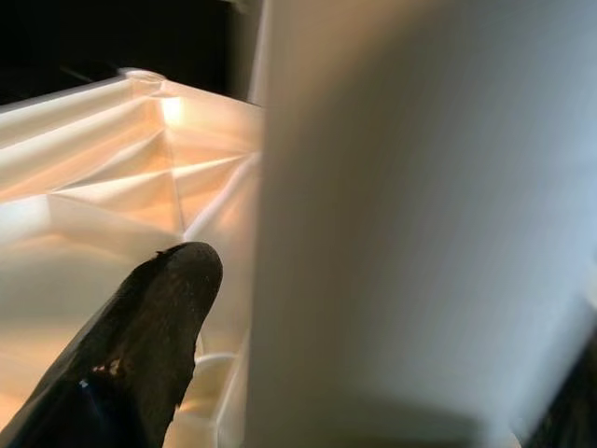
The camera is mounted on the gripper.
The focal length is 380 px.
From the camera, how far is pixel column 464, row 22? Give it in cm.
3.4 cm
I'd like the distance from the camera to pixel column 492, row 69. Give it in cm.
3.4 cm
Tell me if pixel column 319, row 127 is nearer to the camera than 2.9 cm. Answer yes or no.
no
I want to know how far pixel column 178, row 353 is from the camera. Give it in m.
0.070 m
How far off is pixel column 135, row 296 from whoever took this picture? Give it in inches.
2.5 in
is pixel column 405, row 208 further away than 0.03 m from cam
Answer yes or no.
yes
